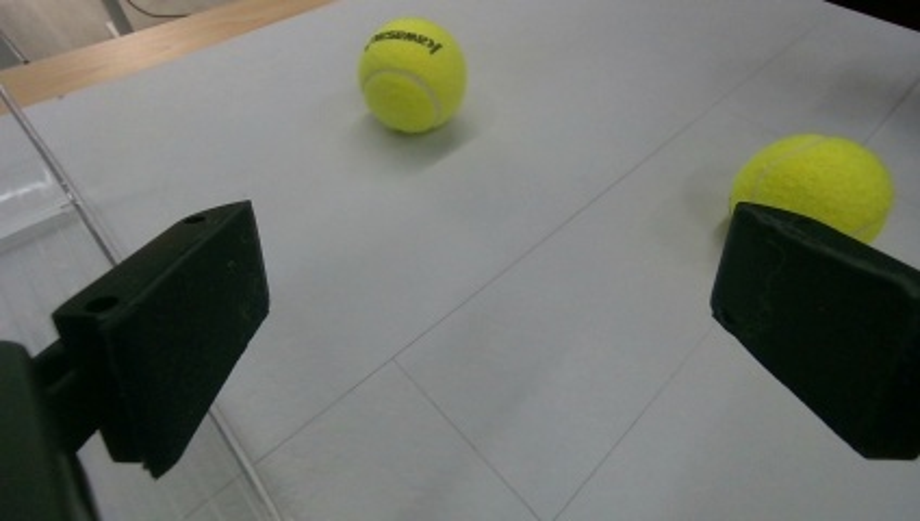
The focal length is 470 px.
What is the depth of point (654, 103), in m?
0.344
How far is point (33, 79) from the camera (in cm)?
36.3
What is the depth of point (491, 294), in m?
0.234
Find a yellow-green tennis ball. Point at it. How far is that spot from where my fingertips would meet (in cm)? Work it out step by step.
Where the fingertips would meet: pixel (480, 239), depth: about 10.8 cm
Yellow-green tennis ball: pixel (413, 66), depth: about 26.1 cm
Ahead = object depth - fingertip depth = 26.1 - 10.8 = 15.3 cm
Right of the fingertips: about -3.0 cm
Down from the fingertips: about -10.3 cm
Straight-line distance = sqrt(ahead^2 + right^2 + down^2) = sqrt(15.3^2 + (-3.0)^2 + (-10.3)^2) = 18.7 cm
